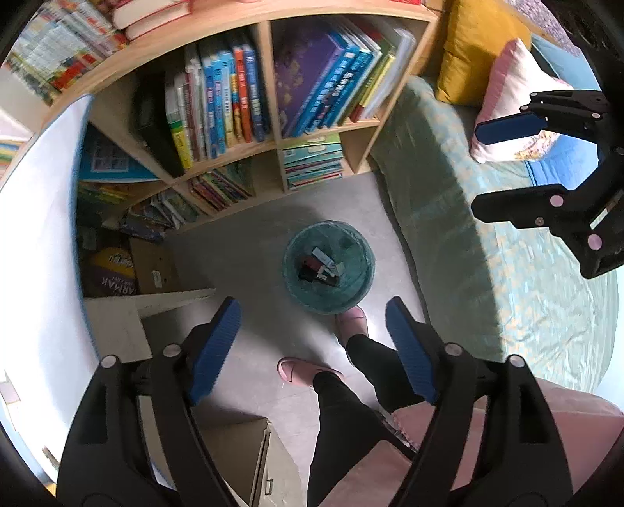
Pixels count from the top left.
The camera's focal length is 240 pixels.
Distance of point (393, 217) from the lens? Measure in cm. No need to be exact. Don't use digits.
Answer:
ninety-one centimetres
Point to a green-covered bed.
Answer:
(488, 254)
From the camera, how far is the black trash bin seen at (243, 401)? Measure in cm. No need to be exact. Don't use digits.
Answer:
black trash bin not visible
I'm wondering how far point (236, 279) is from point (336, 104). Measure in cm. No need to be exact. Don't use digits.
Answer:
sixty-six centimetres
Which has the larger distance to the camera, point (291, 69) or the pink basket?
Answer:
pink basket not found
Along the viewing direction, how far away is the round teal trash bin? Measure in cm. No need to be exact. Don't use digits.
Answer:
sixty-two centimetres
